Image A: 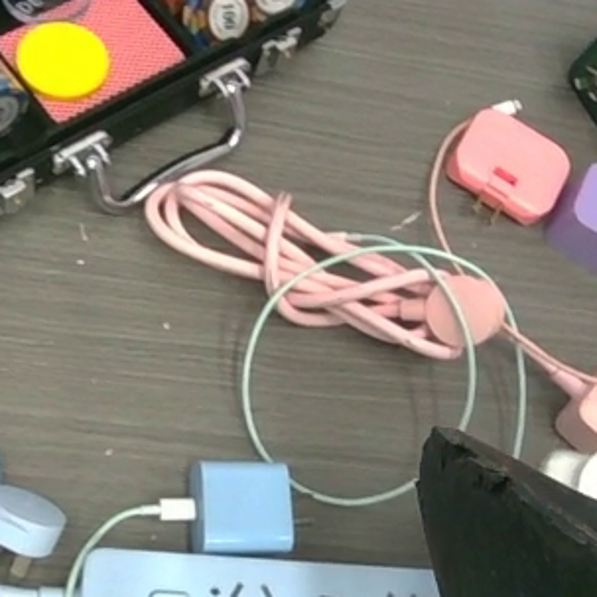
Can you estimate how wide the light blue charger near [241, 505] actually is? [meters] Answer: about 0.045 m
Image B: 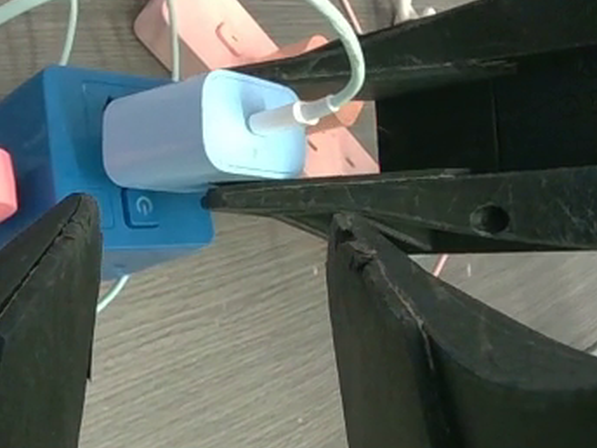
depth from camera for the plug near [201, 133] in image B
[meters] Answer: about 0.196 m
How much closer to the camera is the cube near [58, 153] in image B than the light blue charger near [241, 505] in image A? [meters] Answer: 0.164 m
